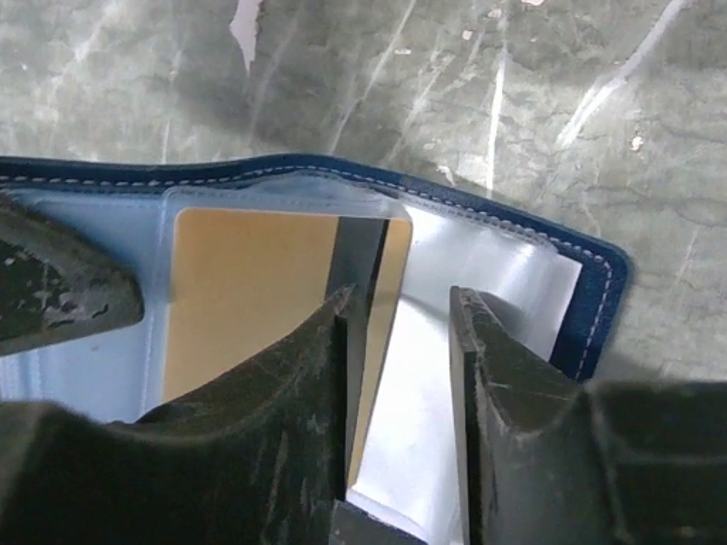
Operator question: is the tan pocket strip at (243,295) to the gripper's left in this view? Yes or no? yes
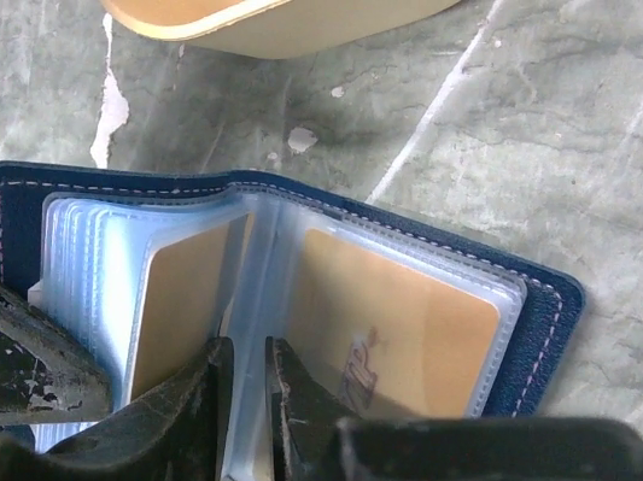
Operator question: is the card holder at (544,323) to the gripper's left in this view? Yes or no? no
